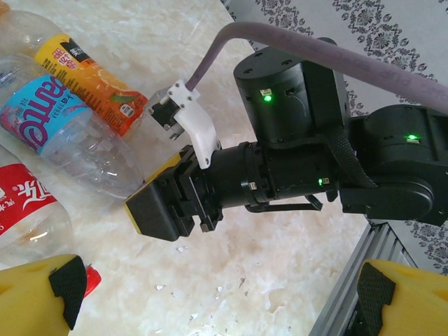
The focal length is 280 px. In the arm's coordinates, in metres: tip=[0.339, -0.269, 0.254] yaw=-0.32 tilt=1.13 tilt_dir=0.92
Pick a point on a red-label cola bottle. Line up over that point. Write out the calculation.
Red-label cola bottle: pixel (24, 210)
Spot straight below the gripper: (79, 315)
Gap right in the image ≈ -0.070 m
Gap up in the image ≈ 0.066 m
Image right, in the arm's axes = (cos(yaw), sin(yaw)) = (cos(-0.32), sin(-0.32)) = (0.949, -0.315)
Image up, in the arm's axes = (-sin(yaw), cos(yaw)) = (0.315, 0.949)
Move = gap right * image right + gap up * image up = -0.070 * (0.949, -0.315) + 0.066 * (0.315, 0.949) = (-0.046, 0.085) m
Goal = tip + move = (0.339, -0.269) + (-0.046, 0.085) = (0.293, -0.184) m
Distance to move = sqrt((-0.046)^2 + 0.085^2) = 0.097 m
Lined up to begin with (within 0.02 m)? 0.097 >= 0.02, so no
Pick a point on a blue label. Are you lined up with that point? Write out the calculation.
Blue label: pixel (49, 122)
Spot straight below the gripper: (79, 315)
Gap right in the image ≈ -0.079 m
Gap up in the image ≈ 0.150 m
Image right, in the arm's axes = (cos(yaw), sin(yaw)) = (cos(-0.32), sin(-0.32)) = (0.949, -0.315)
Image up, in the arm's axes = (-sin(yaw), cos(yaw)) = (0.315, 0.949)
Move = gap right * image right + gap up * image up = -0.079 * (0.949, -0.315) + 0.150 * (0.315, 0.949) = (-0.028, 0.167) m
Goal = tip + move = (0.339, -0.269) + (-0.028, 0.167) = (0.311, -0.102) m
Distance to move = sqrt((-0.028)^2 + 0.167^2) = 0.169 m
Lined up (within 0.02 m)? 0.169 >= 0.02, so no
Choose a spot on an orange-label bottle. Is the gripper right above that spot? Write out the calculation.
Orange-label bottle: pixel (92, 84)
Spot straight below the gripper: (79, 315)
Gap right in the image ≈ -0.057 m (measured in the arm's xy plane; from this camera angle, the point appears right of the landing spot)
Gap up in the image ≈ 0.221 m
Image right, in the arm's axes = (cos(yaw), sin(yaw)) = (cos(-0.32), sin(-0.32)) = (0.949, -0.315)
Image up, in the arm's axes = (-sin(yaw), cos(yaw)) = (0.315, 0.949)
Move = gap right * image right + gap up * image up = -0.057 * (0.949, -0.315) + 0.221 * (0.315, 0.949) = (0.016, 0.228) m
Goal = tip + move = (0.339, -0.269) + (0.016, 0.228) = (0.355, -0.041) m
Distance to move = sqrt(0.016^2 + 0.228^2) = 0.229 m
Lined up (within 0.02 m)? 0.229 >= 0.02, so no
